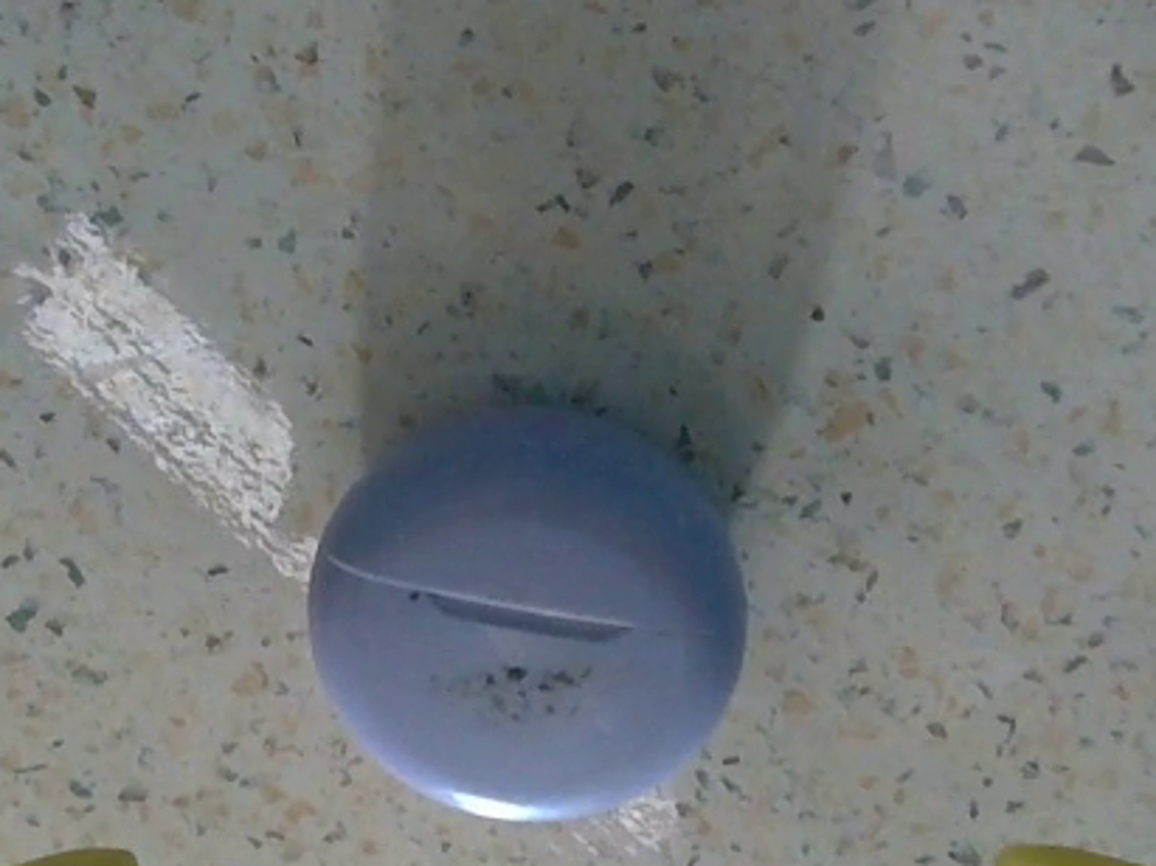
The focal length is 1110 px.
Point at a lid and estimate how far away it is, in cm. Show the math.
Location: (527, 586)
Edges: (310, 614), (743, 614)
Size in the image = 743 - 310 = 433 px
Real size: about 4.7 cm
Distance = focal length * real size / size in the image = 1110 * 4.7 / 433 = 12.0 cm
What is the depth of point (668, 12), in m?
0.113
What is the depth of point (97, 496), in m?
0.137
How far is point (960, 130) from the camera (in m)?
0.116
